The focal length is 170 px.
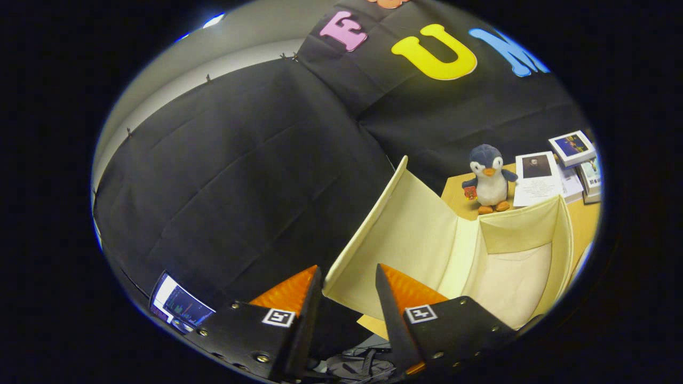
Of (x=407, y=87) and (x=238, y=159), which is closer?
(x=238, y=159)

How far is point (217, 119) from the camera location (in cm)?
48.0

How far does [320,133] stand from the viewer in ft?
2.421

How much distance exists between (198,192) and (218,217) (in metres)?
0.129

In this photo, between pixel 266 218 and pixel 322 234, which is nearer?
pixel 266 218

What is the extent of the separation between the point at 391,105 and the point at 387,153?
1.126 ft

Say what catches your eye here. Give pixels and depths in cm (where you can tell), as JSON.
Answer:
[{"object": "lit screen", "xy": [179, 305]}, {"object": "printed card", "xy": [536, 178]}, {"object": "plush penguin", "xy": [488, 181], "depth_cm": 38.5}, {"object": "wooden table", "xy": [584, 224]}, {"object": "cream fabric storage box", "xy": [563, 240]}]

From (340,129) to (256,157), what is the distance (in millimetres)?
429

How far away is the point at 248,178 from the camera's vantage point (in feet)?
1.817

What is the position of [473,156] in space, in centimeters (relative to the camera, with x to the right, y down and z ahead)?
(35.7, -13.8, 38.5)

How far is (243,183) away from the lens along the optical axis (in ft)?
1.776

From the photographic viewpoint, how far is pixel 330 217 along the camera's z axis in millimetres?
721

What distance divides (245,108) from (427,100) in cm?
79.6

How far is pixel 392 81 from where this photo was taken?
0.630 m

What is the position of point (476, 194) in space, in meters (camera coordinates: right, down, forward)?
(0.417, -0.016, 0.451)

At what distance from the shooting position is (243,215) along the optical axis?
530mm

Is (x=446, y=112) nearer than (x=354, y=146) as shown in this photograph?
Yes

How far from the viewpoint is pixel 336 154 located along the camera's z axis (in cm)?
77.3
